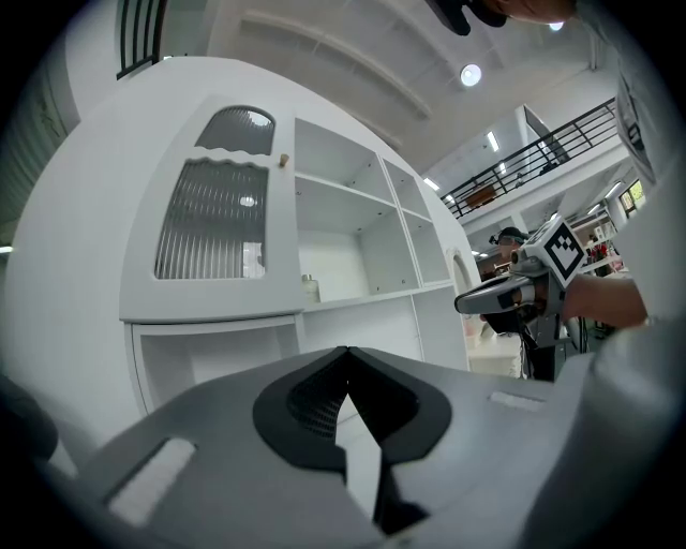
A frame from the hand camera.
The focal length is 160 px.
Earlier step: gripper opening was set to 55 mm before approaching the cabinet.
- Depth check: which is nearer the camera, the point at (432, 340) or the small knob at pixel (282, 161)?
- The small knob at pixel (282, 161), I think.
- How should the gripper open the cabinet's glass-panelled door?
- Grip the small knob gently and pull slowly along the door's swing, without pressing on the glass.
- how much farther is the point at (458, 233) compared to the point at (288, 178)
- It's 146.6cm farther away.
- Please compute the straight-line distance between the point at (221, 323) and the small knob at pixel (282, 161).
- Roughly 34.2cm in a straight line.
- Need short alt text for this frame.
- Fisheye view of a gripper facing a white cabinet with open shelves and a ribbed-glass door.
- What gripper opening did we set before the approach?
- The gripper opening was set to 55 mm.
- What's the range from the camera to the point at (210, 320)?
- Around 18.8cm.
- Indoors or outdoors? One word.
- Indoors
